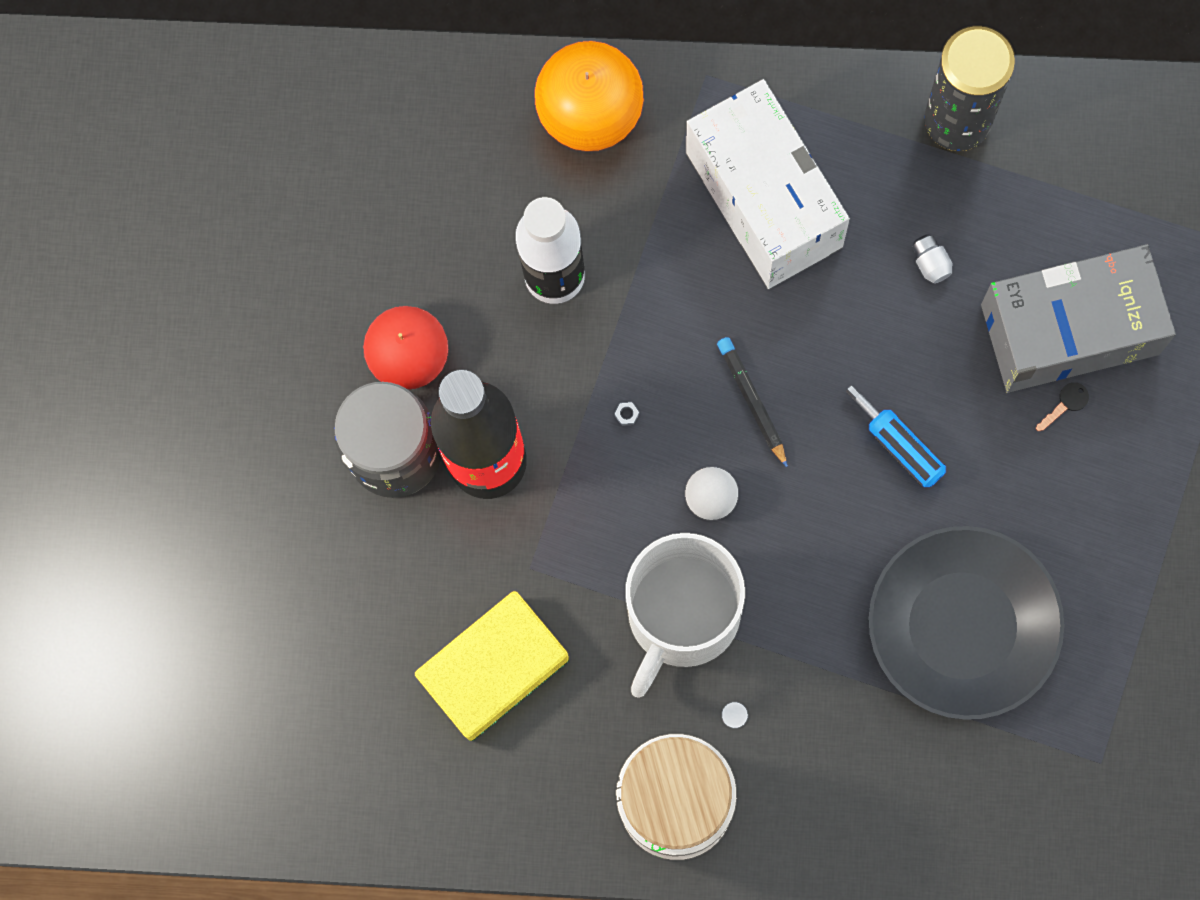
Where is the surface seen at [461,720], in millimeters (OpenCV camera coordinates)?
(-102, 199, 1751)

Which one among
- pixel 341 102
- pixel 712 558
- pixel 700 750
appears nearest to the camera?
pixel 700 750

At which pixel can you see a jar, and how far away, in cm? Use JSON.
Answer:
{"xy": [676, 796], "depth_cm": 165.2}

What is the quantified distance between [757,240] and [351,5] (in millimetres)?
771

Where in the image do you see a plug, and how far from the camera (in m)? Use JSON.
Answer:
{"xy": [932, 259], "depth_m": 1.824}

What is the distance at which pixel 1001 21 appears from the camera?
2342 mm

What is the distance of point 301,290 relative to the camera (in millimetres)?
1860

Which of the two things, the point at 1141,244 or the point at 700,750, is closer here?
the point at 700,750

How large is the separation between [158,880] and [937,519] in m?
1.24

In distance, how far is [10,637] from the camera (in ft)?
5.94

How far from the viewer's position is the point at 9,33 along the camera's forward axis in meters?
1.91

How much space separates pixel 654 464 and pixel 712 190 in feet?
0.72

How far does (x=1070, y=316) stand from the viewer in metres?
1.77

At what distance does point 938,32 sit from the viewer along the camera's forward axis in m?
2.38

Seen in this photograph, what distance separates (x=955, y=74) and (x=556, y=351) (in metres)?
0.37

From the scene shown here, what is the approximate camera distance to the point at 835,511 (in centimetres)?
181.0

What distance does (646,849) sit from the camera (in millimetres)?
1725

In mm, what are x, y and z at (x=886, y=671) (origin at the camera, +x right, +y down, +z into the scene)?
(212, 164, 1759)

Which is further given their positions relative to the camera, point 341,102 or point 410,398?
point 341,102
